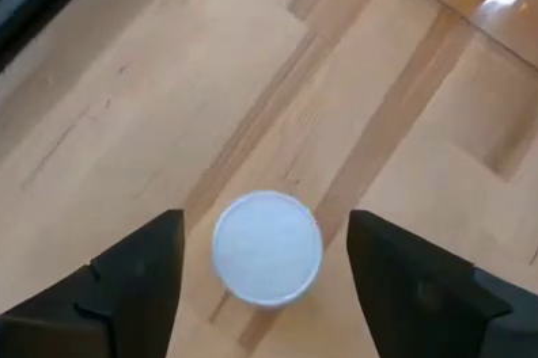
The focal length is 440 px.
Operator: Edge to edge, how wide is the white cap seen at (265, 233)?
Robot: about 0.024 m
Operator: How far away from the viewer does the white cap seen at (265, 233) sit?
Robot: about 0.099 m
